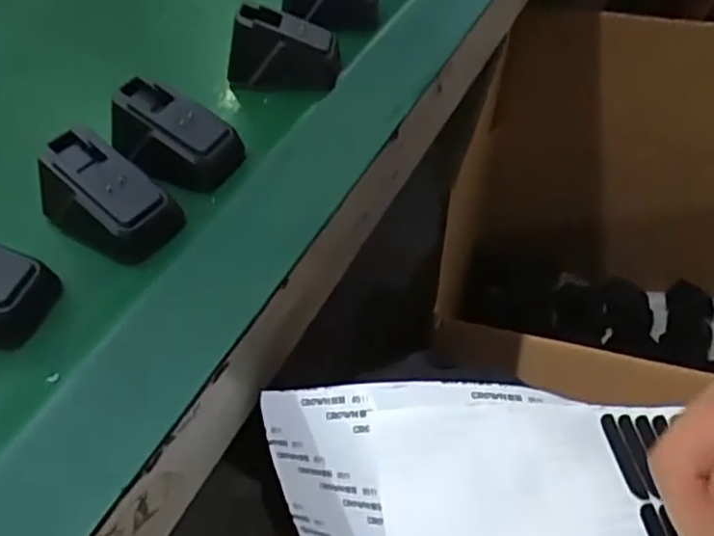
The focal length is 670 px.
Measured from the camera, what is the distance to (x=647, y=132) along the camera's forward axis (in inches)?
40.62

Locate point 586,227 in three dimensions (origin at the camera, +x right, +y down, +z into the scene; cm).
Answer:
(37.4, -6.7, 108.6)

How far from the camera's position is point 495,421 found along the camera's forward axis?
270 mm

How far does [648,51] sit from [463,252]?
0.383 meters

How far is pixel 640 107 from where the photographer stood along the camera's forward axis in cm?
99.4

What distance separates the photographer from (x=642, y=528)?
0.250 m

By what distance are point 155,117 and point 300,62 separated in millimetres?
104

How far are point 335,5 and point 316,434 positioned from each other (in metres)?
0.334

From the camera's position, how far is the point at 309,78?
42.6 centimetres

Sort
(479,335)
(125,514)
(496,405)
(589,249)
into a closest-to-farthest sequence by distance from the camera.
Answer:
(125,514), (496,405), (479,335), (589,249)

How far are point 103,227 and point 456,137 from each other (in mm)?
283

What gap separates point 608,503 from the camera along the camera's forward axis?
10.06 inches

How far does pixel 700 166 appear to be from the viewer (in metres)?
1.113

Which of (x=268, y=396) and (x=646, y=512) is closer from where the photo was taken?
(x=646, y=512)

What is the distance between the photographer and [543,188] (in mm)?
1028

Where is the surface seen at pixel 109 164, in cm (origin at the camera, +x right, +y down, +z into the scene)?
(-12.3, -5.1, 33.6)

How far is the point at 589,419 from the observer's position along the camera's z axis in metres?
0.282

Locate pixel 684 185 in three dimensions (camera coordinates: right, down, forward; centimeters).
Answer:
(55.2, -13.9, 111.8)

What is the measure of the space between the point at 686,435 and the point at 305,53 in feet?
1.021

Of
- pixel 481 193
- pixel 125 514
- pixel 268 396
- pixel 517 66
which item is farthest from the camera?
pixel 481 193

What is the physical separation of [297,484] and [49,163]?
19.5 centimetres

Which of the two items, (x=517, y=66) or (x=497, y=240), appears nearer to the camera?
(x=517, y=66)

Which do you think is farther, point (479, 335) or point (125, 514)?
point (479, 335)
